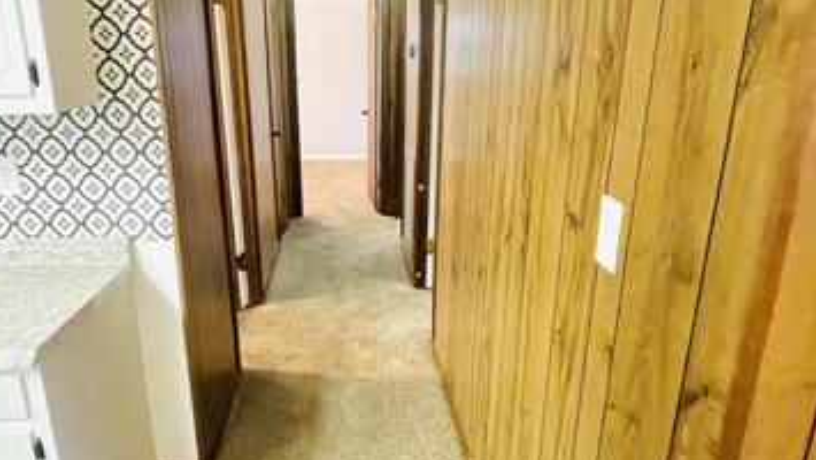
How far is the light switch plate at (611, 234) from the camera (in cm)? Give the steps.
Opposite edges: (613, 196), (605, 271)
Actual span ≈ 12.9 cm
Span in the image = sqrt((613 - 605)^2 + (271 - 196)^2) = 75 px
Focal length ≈ 580 px
Depth = focal length * actual span / span in the image = 580 * 12.9 / 75 = 99.8 cm
